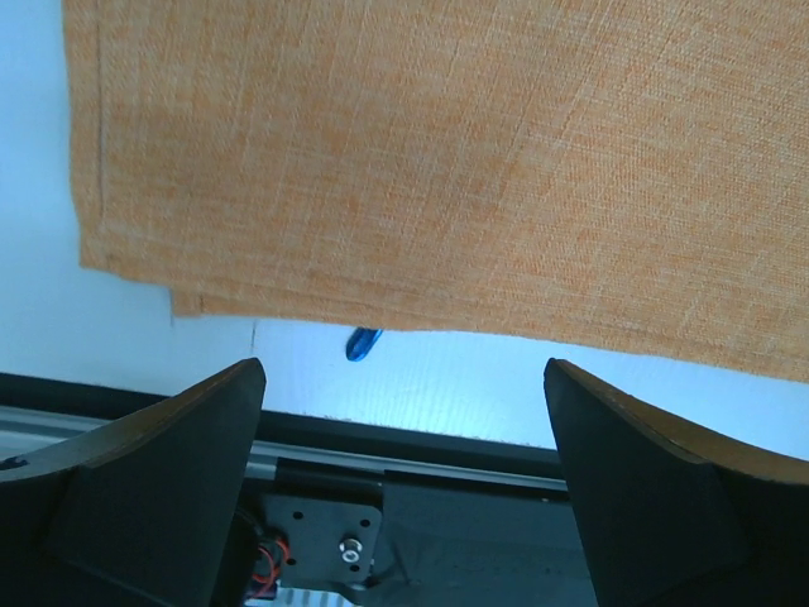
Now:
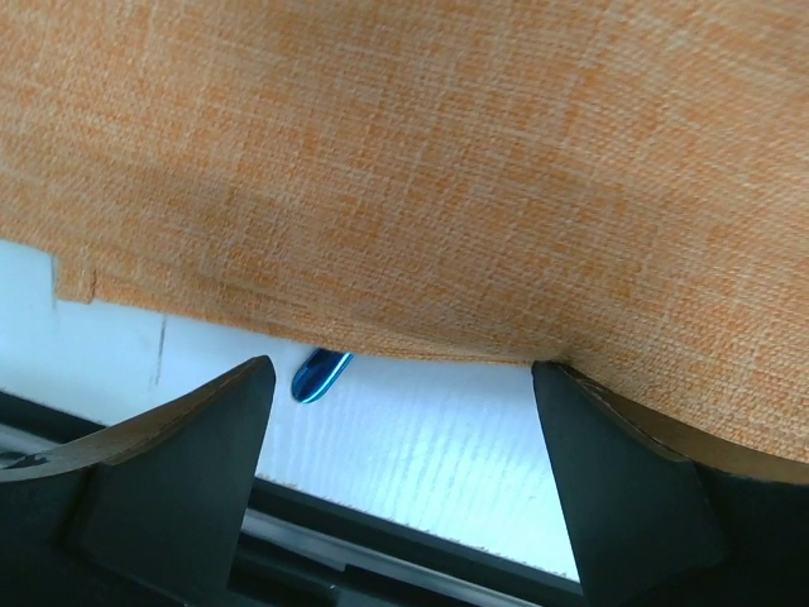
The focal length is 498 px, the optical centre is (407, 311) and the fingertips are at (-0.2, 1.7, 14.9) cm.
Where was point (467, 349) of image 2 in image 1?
[455, 317]
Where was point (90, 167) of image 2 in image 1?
[213, 232]
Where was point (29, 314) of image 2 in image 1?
[148, 330]
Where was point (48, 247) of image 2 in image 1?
[174, 284]
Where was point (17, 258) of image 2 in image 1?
[140, 293]
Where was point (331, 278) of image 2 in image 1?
[373, 283]
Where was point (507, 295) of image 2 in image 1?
[476, 281]
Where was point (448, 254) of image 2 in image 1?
[441, 262]
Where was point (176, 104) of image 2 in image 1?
[265, 188]
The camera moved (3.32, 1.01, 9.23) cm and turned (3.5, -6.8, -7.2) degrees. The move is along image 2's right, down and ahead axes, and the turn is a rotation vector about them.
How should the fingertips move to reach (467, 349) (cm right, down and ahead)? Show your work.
Match in image 1: (455, 317)
Lens distortion: small
With the camera's turn undone = (455, 317) rotated by (-3.5, 6.8, 7.2) degrees = (513, 358)
Parallax in x = 513 - 467 = 46 px
Pixels from centre = 513 - 407 = 106 px
Depth = (focal length * move right - pixels from centre * move ahead) / parallax = (498 * 3.32 - 106 * 9.23) / 46 = (1653.36 - 978.38) / 46 = 674.98 / 46 = 14.7 cm
Right of the camera = (x - centre x) * depth / focal length = (467 - 407) * 14.7 / 498 = 1.8 cm
Down from the camera = (y - centre y) * depth / focal length = (349 - 311) * 14.7 / 498 = 1.1 cm
From the fingertips = (right, down, depth) - fingertips = (1.8, 1.1, 14.7) - (-0.2, 1.7, 14.9) = (2.0, -0.6, -0.2) cm
Between the fingers? yes
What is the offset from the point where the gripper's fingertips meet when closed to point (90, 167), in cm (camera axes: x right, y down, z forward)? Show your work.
Match in image 1: (213, 232)
Lens distortion: small
With the camera's turn undone = (213, 232) rotated by (-3.5, 6.8, 7.2) degrees = (288, 246)
Parallax in x = 288 - 90 = 198 px
Pixels from centre = 288 - 407 = -119 px
Depth = (focal length * move right - pixels from centre * move ahead) / parallax = (498 * 3.32 - (-119) * 9.23) / 198 = (1653.36 - (-1098.37)) / 198 = 2751.73 / 198 = 13.9 cm
Right of the camera: about -9.0 cm
Down from the camera: about -4.1 cm
From the fingertips = (right, down, depth) - fingertips = (-9.0, -4.1, 13.9) - (-0.2, 1.7, 14.9) = (-8.8, -5.8, -1.0) cm
Between the fingers? no
